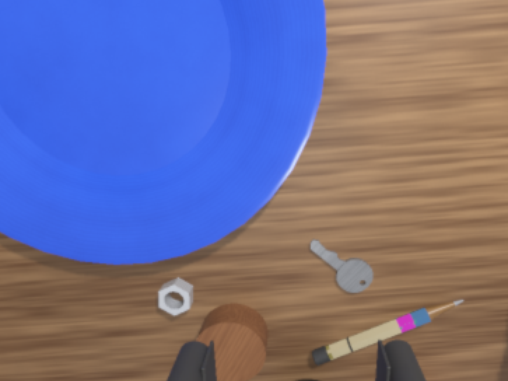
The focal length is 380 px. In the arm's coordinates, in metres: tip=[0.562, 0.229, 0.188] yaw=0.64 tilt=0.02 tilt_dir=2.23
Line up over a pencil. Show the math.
Pencil: at (379, 332)
Where the gripper would land: (295, 247)
Error right in the picture ≈ 0.054 m
Error up in the picture ≈ -0.056 m
Picture right, in the arm's axes = (cos(yaw), sin(yaw)) = (cos(0.64), sin(0.64)) = (0.802, 0.597)
Picture up, in the arm's axes = (-sin(yaw), cos(yaw)) = (-0.597, 0.802)
Move = error right × picture right + error up × picture up = 0.054 × (0.802, 0.597) + (-0.056) × (-0.597, 0.802) = (0.077, -0.013) m
Target = tip + move = (0.562, 0.229) + (0.077, -0.013) = (0.639, 0.216) m
Distance to move = √(0.077² + (-0.013)²) = 0.078 m
Lined up before moving (within 0.02 m)? 0.078 ≥ 0.02, so no
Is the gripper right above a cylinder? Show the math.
Cylinder: at (235, 342)
Where the gripper would land: (295, 247)
Error right in the picture ≈ -0.039 m
Error up in the picture ≈ -0.054 m
Picture right, in the arm's axes = (cos(yaw), sin(yaw)) = (cos(0.64), sin(0.64)) = (0.802, 0.597)
Picture up, in the arm's axes = (-sin(yaw), cos(yaw)) = (-0.597, 0.802)
Move = error right × picture right + error up × picture up = -0.039 × (0.802, 0.597) + (-0.054) × (-0.597, 0.802) = (0.001, -0.067) m
Target = tip + move = (0.562, 0.229) + (0.001, -0.067) = (0.563, 0.162) m
Distance to move = √(0.001² + (-0.067)²) = 0.067 m
Lined up (within 0.02 m)? 0.067 ≥ 0.02, so no
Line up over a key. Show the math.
Key: at (346, 269)
Where the gripper would land: (295, 247)
Error right in the picture ≈ 0.032 m
Error up in the picture ≈ -0.014 m
Picture right, in the arm's axes = (cos(yaw), sin(yaw)) = (cos(0.64), sin(0.64)) = (0.802, 0.597)
Picture up, in the arm's axes = (-sin(yaw), cos(yaw)) = (-0.597, 0.802)
Move = error right × picture right + error up × picture up = 0.032 × (0.802, 0.597) + (-0.014) × (-0.597, 0.802) = (0.034, 0.008) m
Target = tip + move = (0.562, 0.229) + (0.034, 0.008) = (0.596, 0.237) m
Distance to move = √(0.034² + 0.008²) = 0.035 m
Lined up before moving (within 0.02 m)? 0.035 ≥ 0.02, so no
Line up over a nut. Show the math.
Nut: at (172, 303)
Where the gripper would land: (295, 247)
Error right in the picture ≈ -0.080 m
Error up in the picture ≈ -0.036 m
Picture right, in the arm's axes = (cos(yaw), sin(yaw)) = (cos(0.64), sin(0.64)) = (0.802, 0.597)
Picture up, in the arm's axes = (-sin(yaw), cos(yaw)) = (-0.597, 0.802)
Move = error right × picture right + error up × picture up = -0.080 × (0.802, 0.597) + (-0.036) × (-0.597, 0.802) = (-0.043, -0.077) m
Target = tip + move = (0.562, 0.229) + (-0.043, -0.077) = (0.519, 0.152) m
Distance to move = √((-0.043)² + (-0.077)²) = 0.088 m
Lined up before moving (within 0.02 m)? 0.088 ≥ 0.02, so no
